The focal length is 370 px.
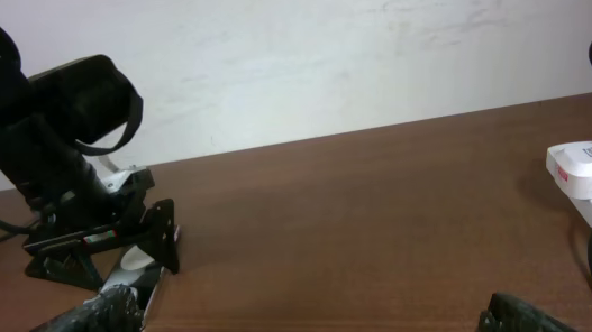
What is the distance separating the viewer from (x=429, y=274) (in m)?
0.310

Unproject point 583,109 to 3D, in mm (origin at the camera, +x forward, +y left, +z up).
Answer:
(486, -400, 79)

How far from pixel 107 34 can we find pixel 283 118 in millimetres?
327

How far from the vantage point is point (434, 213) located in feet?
1.241

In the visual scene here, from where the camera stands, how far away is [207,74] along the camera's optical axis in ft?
2.066

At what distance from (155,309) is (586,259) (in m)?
0.390

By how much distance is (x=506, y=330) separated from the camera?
8.1cm

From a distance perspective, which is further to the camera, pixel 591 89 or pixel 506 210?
pixel 591 89

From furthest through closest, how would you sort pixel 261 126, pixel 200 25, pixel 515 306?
pixel 261 126, pixel 200 25, pixel 515 306

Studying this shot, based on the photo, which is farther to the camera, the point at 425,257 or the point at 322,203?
the point at 322,203

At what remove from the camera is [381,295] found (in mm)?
304

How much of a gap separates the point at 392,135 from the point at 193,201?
0.322 meters

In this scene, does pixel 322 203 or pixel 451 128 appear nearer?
pixel 322 203

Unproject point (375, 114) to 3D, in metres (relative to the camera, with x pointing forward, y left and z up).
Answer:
(0.606, -0.134, 0.085)

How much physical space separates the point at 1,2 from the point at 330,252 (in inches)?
27.44

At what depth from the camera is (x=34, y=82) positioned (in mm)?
302

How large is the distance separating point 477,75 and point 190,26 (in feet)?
1.505

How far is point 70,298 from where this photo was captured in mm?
422

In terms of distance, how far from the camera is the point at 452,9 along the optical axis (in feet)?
1.682

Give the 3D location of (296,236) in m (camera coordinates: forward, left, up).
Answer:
(0.410, -0.001, -0.079)

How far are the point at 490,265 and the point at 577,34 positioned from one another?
1.335 feet

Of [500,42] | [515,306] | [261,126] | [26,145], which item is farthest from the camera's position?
[261,126]

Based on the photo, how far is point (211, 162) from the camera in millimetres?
673
